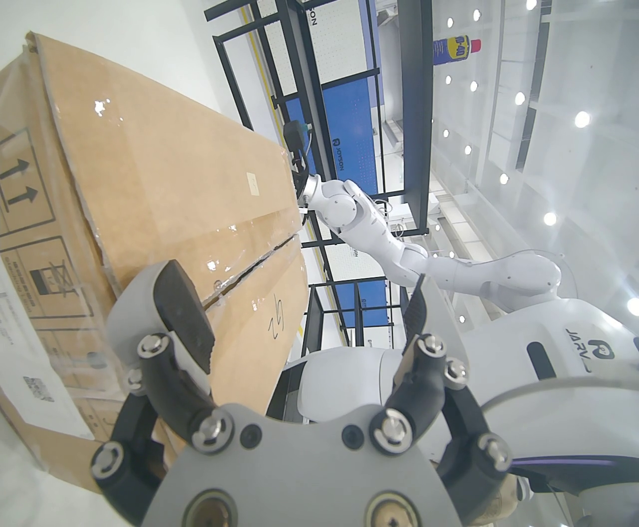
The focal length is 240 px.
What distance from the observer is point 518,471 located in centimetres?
32.9

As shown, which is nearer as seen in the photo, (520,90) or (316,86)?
(316,86)

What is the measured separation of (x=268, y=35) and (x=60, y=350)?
10.230 feet

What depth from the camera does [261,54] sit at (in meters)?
2.29

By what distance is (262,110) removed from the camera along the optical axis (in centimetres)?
236.4

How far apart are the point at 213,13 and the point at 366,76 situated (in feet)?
7.93

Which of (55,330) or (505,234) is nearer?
(55,330)

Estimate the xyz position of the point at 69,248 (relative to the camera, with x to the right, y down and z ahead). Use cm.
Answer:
(-8.6, -0.7, 8.2)

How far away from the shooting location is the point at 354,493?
0.05 meters

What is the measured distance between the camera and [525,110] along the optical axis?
3.49 m

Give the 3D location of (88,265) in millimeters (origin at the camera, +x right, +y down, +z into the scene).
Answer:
(-79, -1, 83)

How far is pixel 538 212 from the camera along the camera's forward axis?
3750mm

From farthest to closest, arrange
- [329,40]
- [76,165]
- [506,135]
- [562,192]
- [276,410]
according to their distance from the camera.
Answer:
1. [506,135]
2. [562,192]
3. [329,40]
4. [276,410]
5. [76,165]

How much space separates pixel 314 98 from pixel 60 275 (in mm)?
1048

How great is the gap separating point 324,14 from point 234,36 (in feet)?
6.67

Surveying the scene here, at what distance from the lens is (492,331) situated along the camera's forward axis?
423 millimetres

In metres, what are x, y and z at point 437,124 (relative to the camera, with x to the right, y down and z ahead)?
(2.819, -3.057, 4.933)

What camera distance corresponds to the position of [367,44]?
2.23 m

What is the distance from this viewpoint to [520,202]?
4.04 m

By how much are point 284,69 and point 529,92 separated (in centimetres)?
384.4

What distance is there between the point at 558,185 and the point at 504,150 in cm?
113.7

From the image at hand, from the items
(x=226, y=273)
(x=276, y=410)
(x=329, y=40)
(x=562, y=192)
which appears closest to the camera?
(x=226, y=273)

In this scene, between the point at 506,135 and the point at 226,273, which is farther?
the point at 506,135
